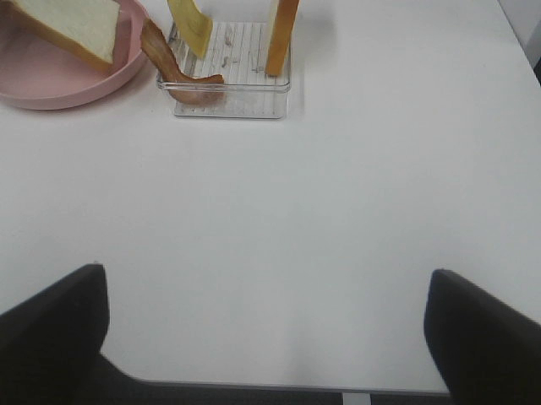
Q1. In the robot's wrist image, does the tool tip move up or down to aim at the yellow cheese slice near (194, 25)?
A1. up

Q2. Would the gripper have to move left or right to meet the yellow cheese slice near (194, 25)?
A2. left

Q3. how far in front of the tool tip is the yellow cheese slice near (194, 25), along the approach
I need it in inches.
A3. 17.1

